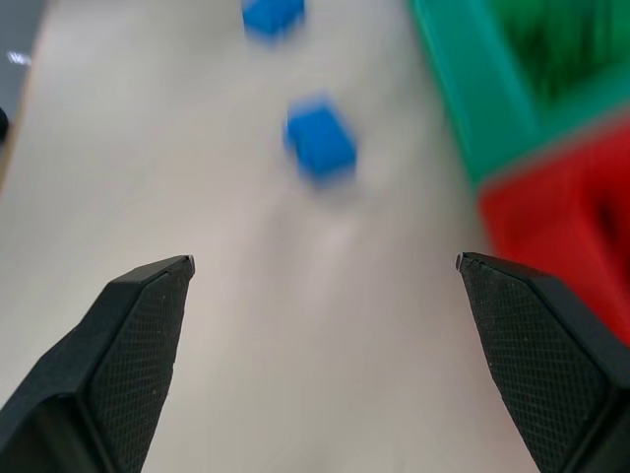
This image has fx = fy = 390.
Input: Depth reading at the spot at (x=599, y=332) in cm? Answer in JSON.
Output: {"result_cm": 6.2}
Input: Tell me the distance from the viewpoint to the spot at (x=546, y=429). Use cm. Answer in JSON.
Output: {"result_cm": 6.6}
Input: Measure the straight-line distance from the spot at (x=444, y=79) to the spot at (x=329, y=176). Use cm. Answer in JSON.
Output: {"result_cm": 6.7}
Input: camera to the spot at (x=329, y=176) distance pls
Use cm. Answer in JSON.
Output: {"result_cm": 17.7}
